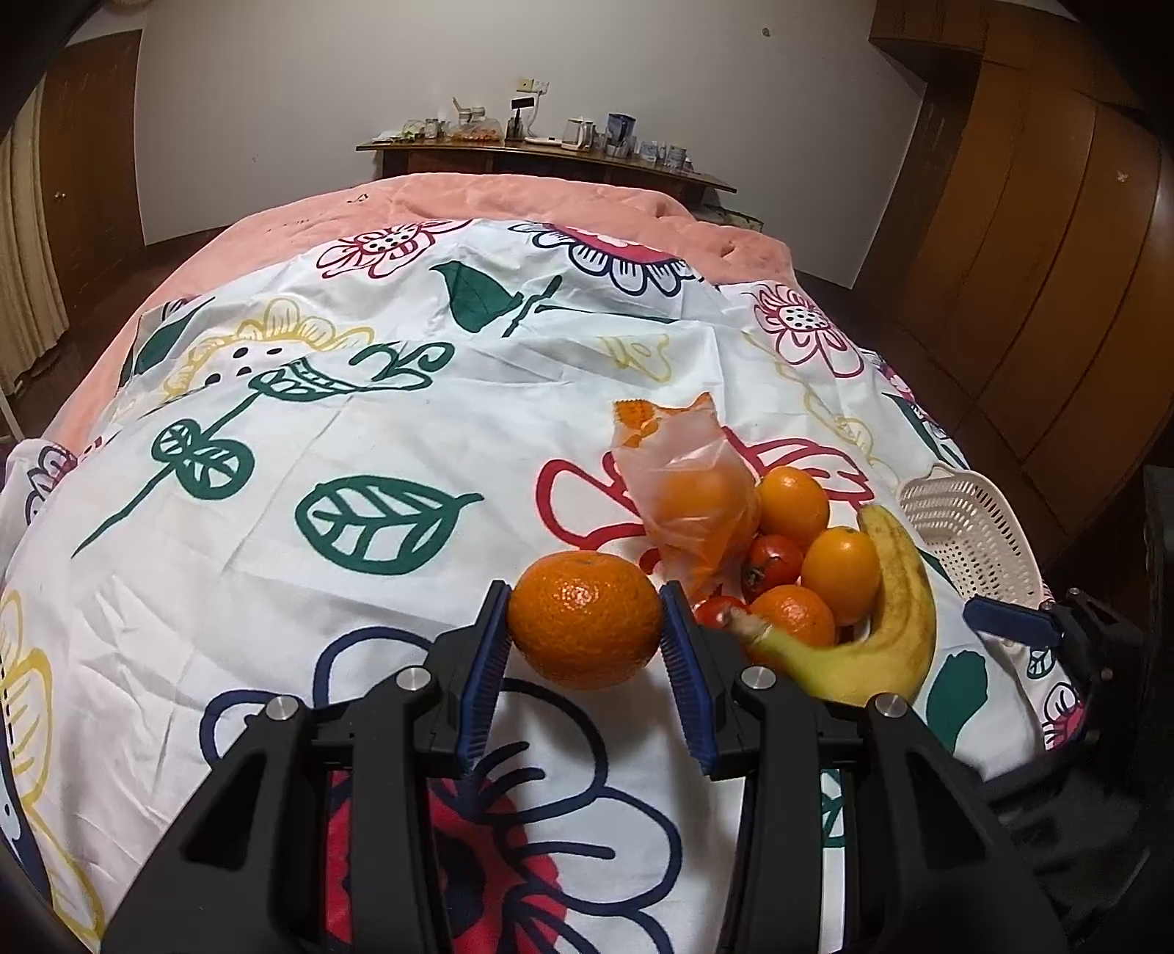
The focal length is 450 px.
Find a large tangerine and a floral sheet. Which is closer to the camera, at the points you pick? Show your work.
Large tangerine: pixel (585, 621), depth: about 10.2 cm
Floral sheet: pixel (366, 456), depth: about 16.3 cm
Depths: 10.2 < 16.3
Closer to the camera: large tangerine
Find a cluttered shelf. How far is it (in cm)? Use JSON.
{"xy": [543, 150], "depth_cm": 183.3}
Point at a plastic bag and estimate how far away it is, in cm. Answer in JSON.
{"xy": [682, 483], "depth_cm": 17.1}
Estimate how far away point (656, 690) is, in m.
0.138
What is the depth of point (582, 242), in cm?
44.9
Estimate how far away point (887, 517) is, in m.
0.183
